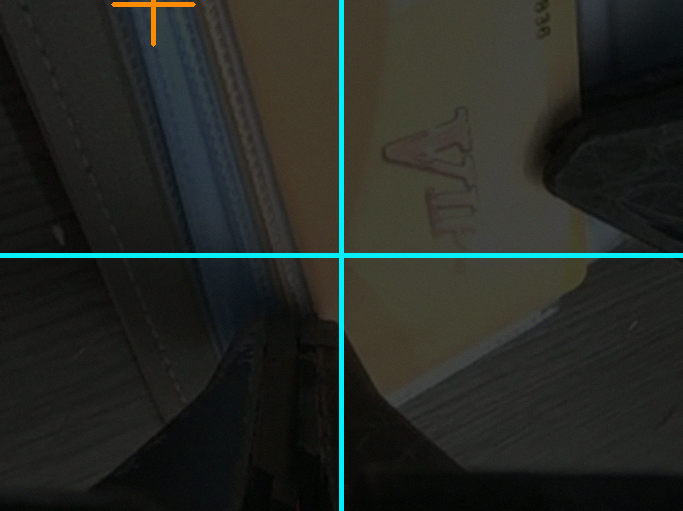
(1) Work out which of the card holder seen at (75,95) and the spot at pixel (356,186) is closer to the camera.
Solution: the card holder seen at (75,95)
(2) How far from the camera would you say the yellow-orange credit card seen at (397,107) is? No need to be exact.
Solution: 14 centimetres
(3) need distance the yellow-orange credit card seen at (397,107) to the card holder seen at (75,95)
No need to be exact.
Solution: 5 centimetres
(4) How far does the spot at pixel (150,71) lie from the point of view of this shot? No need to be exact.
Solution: 12 centimetres
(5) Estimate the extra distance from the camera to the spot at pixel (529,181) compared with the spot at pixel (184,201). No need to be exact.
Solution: 3 centimetres
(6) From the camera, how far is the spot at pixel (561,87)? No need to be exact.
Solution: 16 centimetres
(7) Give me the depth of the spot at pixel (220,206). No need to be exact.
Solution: 13 centimetres
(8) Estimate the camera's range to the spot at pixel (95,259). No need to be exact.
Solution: 13 centimetres
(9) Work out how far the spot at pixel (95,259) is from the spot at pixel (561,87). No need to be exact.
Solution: 8 centimetres
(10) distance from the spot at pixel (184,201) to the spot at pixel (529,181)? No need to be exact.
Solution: 6 centimetres
